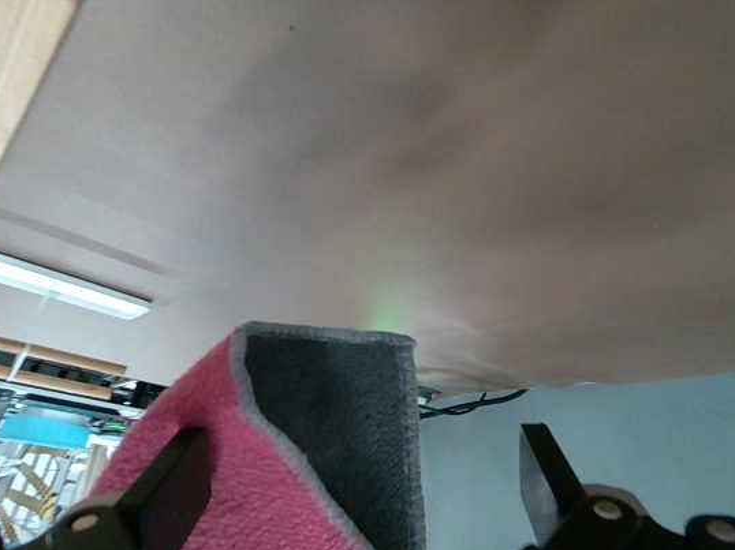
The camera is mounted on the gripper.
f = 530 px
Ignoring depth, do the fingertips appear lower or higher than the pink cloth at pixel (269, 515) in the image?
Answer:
Higher.
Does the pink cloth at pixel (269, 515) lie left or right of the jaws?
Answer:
Left.
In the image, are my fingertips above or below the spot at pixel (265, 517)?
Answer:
Above.
